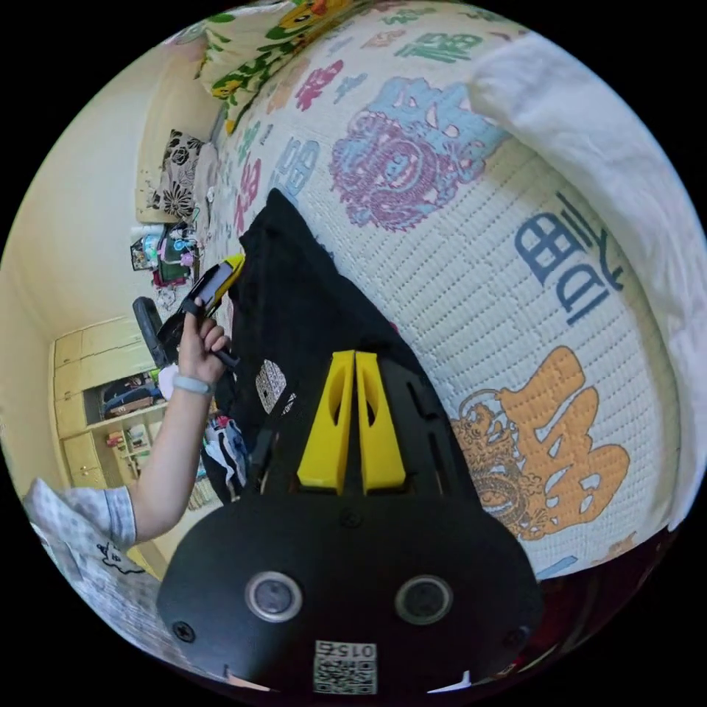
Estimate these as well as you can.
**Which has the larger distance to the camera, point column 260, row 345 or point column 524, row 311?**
point column 260, row 345

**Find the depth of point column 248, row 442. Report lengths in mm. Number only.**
668

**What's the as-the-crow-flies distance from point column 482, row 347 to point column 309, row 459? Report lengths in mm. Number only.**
127

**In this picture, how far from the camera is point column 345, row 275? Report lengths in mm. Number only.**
200

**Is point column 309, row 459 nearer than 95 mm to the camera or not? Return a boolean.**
True

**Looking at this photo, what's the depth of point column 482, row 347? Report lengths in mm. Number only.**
126

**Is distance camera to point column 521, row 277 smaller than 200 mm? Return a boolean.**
True

